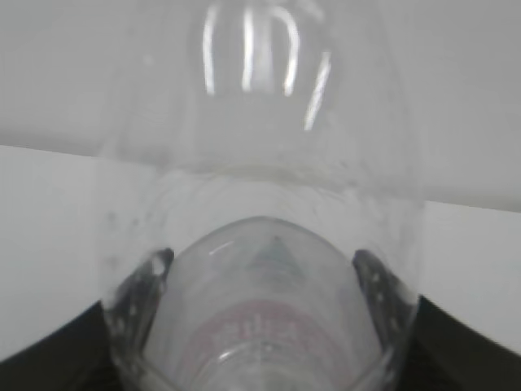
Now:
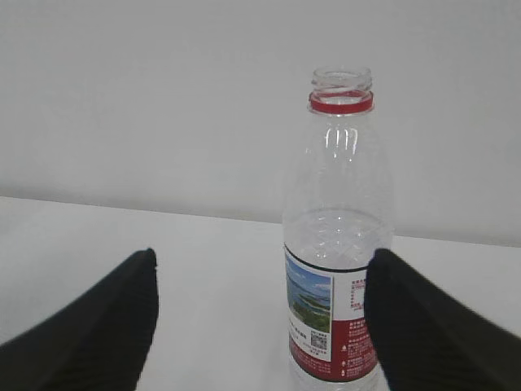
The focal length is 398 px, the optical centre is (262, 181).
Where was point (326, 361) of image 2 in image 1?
out of view
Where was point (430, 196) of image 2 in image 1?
[388, 139]
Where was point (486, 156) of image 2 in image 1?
[470, 87]
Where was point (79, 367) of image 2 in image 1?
on the gripper
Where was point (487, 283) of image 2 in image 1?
[454, 258]
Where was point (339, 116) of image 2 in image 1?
out of view
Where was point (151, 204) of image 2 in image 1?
[8, 135]
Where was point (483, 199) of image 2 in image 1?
[456, 144]
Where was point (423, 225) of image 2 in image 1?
[375, 175]
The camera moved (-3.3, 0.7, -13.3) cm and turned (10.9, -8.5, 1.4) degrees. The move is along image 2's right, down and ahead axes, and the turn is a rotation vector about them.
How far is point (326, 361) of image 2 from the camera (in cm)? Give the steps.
Same point in image 1: out of view, so can't triangulate
Depth ≈ 25.1 cm
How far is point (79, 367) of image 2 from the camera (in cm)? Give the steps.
Same point in image 1: it moves with the camera, so can't triangulate
Depth ≈ 7.1 cm
